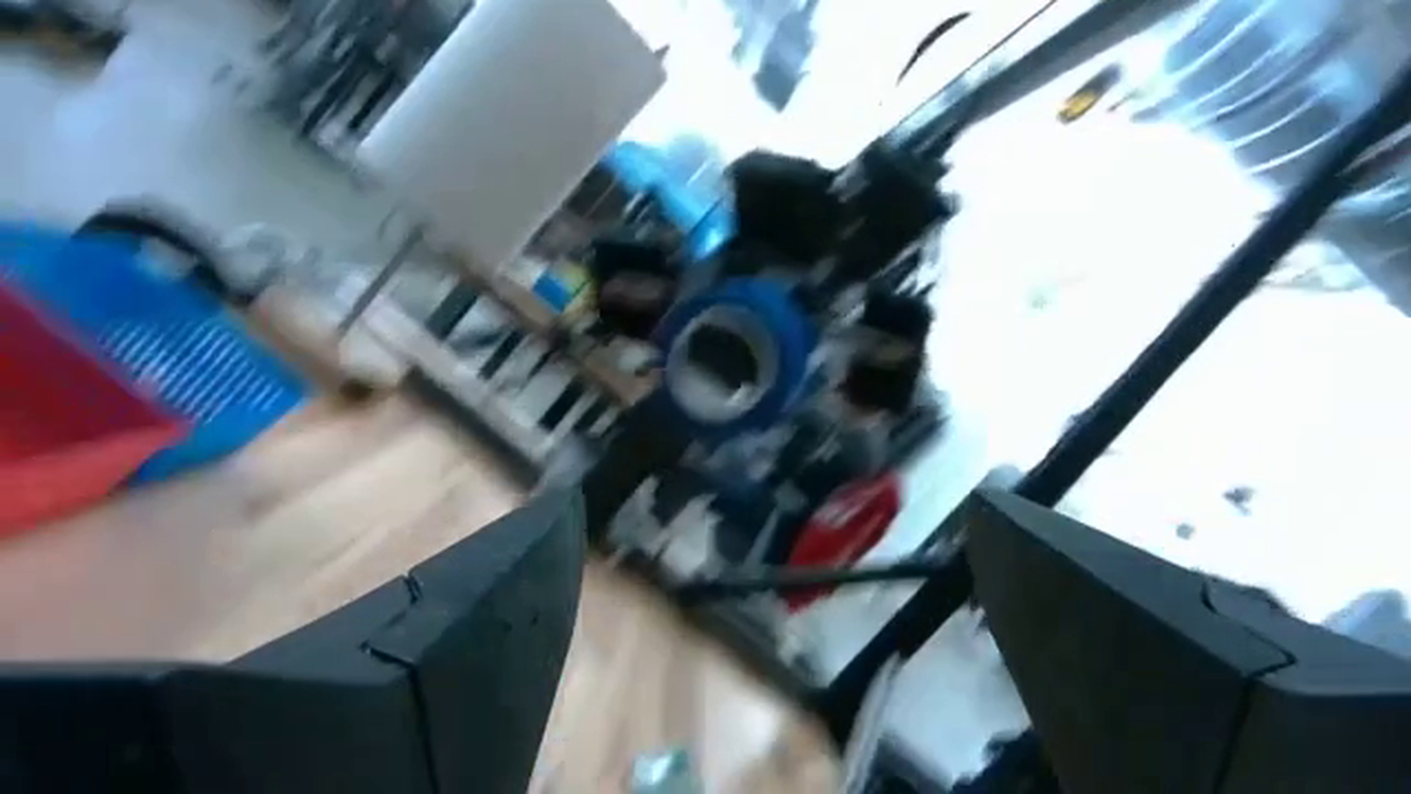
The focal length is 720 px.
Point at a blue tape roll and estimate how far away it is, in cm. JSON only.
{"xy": [746, 298], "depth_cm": 29.8}
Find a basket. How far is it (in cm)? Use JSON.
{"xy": [135, 309], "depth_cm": 45.6}
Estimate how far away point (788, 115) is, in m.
3.897
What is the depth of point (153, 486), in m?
0.390
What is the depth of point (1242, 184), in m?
2.084
